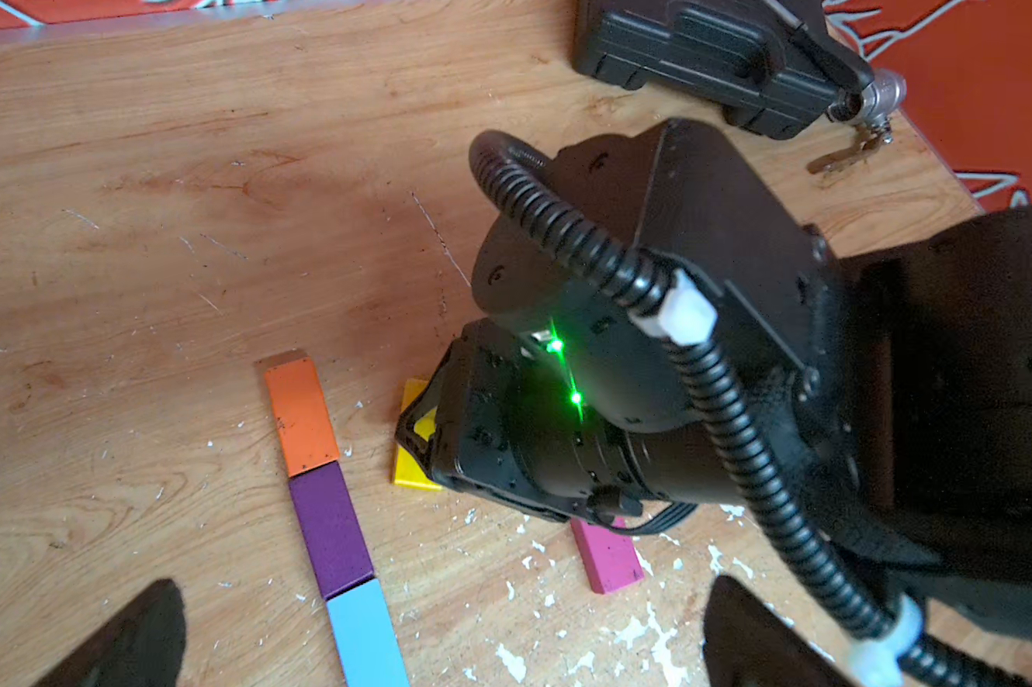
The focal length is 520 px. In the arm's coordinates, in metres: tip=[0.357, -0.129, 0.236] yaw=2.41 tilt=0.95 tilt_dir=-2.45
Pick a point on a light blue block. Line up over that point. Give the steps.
Light blue block: at (372, 656)
Spot straight below the gripper: (365, 595)
Gap right in the picture ≈ 0.004 m
Gap up in the picture ≈ -0.026 m
Picture right, in the arm's axes = (cos(yaw), sin(yaw)) = (cos(2.41), sin(2.41)) = (-0.744, 0.668)
Picture up, in the arm's axes = (-sin(yaw), cos(yaw)) = (-0.668, -0.744)
Move = gap right × picture right + gap up × picture up = 0.004 × (-0.744, 0.668) + (-0.026) × (-0.668, -0.744) = (0.014, 0.022) m
New position = tip + move = (0.357, -0.129) + (0.014, 0.022) = (0.371, -0.107) m
Length of the move = √(0.014² + 0.022²) = 0.026 m
Lined up before moving (within 0.02 m)? 0.026 ≥ 0.02, so no
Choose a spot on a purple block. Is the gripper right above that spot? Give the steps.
Purple block: at (331, 532)
Spot straight below the gripper: (365, 595)
Gap right in the picture ≈ -0.020 m
Gap up in the picture ≈ 0.029 m
Picture right, in the arm's axes = (cos(yaw), sin(yaw)) = (cos(2.41), sin(2.41)) = (-0.744, 0.668)
Picture up, in the arm's axes = (-sin(yaw), cos(yaw)) = (-0.668, -0.744)
Move = gap right × picture right + gap up × picture up = -0.020 × (-0.744, 0.668) + 0.029 × (-0.668, -0.744) = (-0.004, -0.035) m
New position = tip + move = (0.357, -0.129) + (-0.004, -0.035) = (0.353, -0.164) m
Length of the move = √((-0.004)² + (-0.035)²) = 0.035 m
Lined up (within 0.02 m)? 0.035 ≥ 0.02, so no
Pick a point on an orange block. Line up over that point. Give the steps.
Orange block: at (302, 423)
Spot straight below the gripper: (365, 595)
Gap right in the picture ≈ -0.042 m
Gap up in the picture ≈ 0.082 m
Picture right, in the arm's axes = (cos(yaw), sin(yaw)) = (cos(2.41), sin(2.41)) = (-0.744, 0.668)
Picture up, in the arm's axes = (-sin(yaw), cos(yaw)) = (-0.668, -0.744)
Move = gap right × picture right + gap up × picture up = -0.042 × (-0.744, 0.668) + 0.082 × (-0.668, -0.744) = (-0.024, -0.089) m
New position = tip + move = (0.357, -0.129) + (-0.024, -0.089) = (0.333, -0.218) m
Length of the move = √((-0.024)² + (-0.089)²) = 0.092 m
Lined up before moving (within 0.02 m)? 0.092 ≥ 0.02, so no
